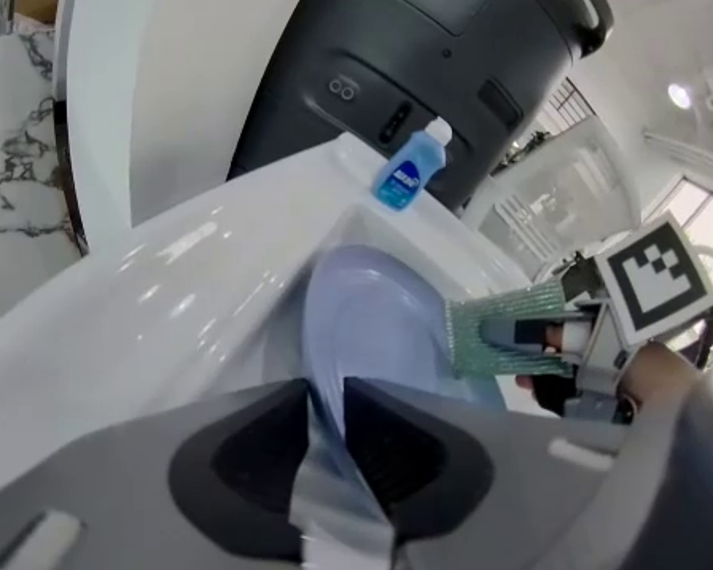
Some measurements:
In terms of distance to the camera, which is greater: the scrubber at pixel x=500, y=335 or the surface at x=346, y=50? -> surface at x=346, y=50
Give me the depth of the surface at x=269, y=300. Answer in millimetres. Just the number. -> 116
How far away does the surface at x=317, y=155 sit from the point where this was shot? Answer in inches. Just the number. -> 8.7
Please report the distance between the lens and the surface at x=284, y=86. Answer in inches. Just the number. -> 13.3
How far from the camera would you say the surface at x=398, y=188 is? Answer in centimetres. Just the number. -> 27.2
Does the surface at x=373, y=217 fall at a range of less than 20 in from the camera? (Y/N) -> Y.
